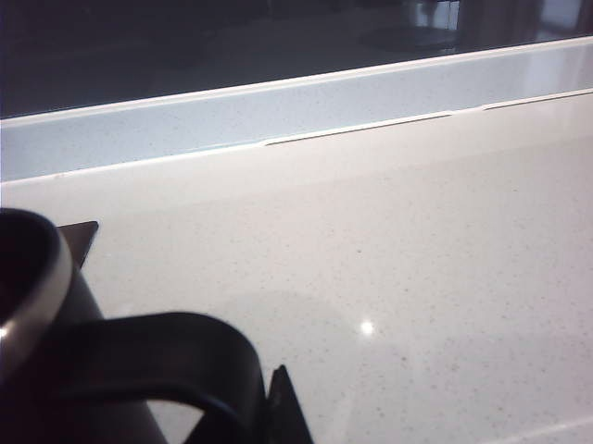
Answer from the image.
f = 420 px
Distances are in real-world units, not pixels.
From the point at (x=237, y=216), how far is the point at (x=226, y=383)?
=> approx. 0.245 m
What distance is the point at (x=191, y=55) from the camera at?
=> approx. 0.389 m
Between the point at (x=191, y=55) and the point at (x=182, y=203), what's the distance?
=> approx. 0.152 m
Not the pixel distance, the real one: how far is the point at (x=321, y=389) from the point at (x=352, y=250)?
=> approx. 0.100 m
Which has more distance from the camera: the point at (x=182, y=203) or the point at (x=226, y=383)?
=> the point at (x=182, y=203)
which is nearer, the point at (x=237, y=216) or the point at (x=321, y=389)
=> the point at (x=321, y=389)
closer to camera: the point at (x=553, y=36) or the point at (x=352, y=250)?
=> the point at (x=352, y=250)
